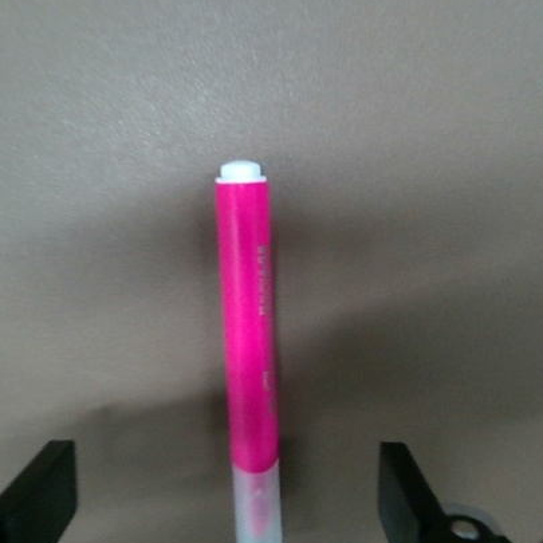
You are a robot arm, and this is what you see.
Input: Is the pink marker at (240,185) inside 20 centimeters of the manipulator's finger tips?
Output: Yes
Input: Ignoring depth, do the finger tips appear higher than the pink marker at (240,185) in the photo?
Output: No
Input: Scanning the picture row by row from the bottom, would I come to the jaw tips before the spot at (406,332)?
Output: Yes
